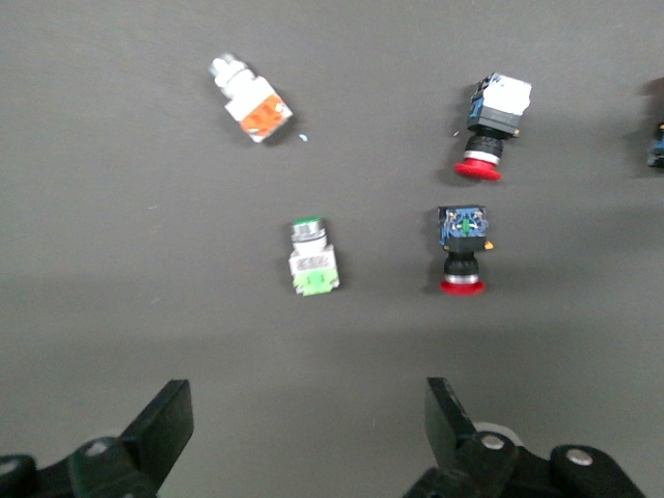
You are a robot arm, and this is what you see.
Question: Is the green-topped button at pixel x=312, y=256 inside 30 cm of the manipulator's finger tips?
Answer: Yes.

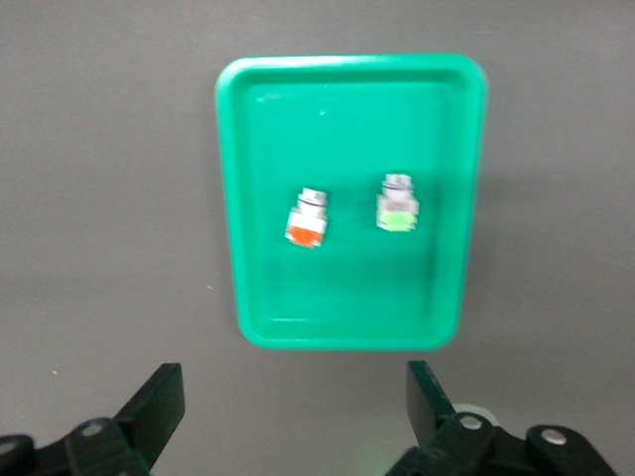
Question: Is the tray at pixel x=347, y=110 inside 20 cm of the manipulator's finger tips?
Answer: No.

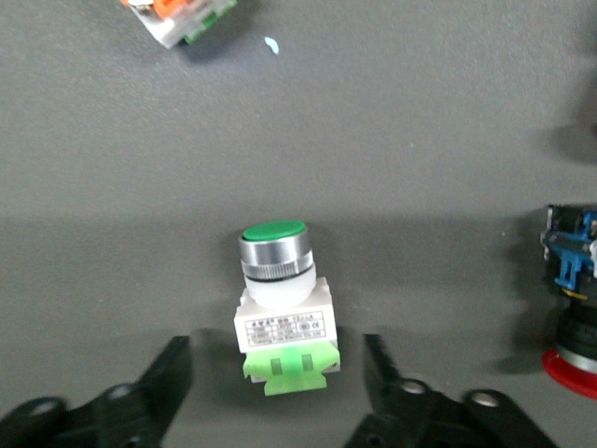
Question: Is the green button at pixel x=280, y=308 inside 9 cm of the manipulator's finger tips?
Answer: Yes.

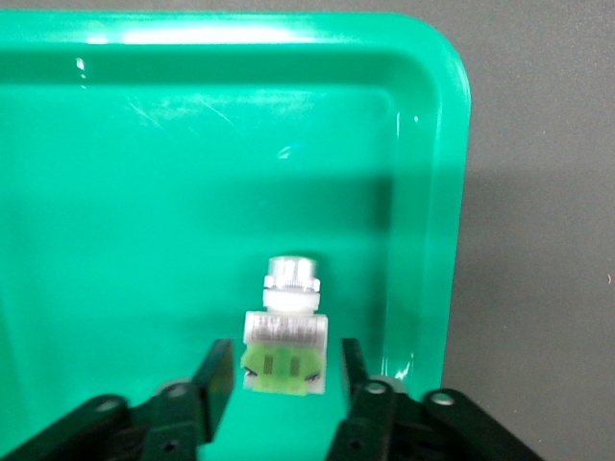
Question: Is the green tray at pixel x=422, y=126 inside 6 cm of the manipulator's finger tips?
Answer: No.

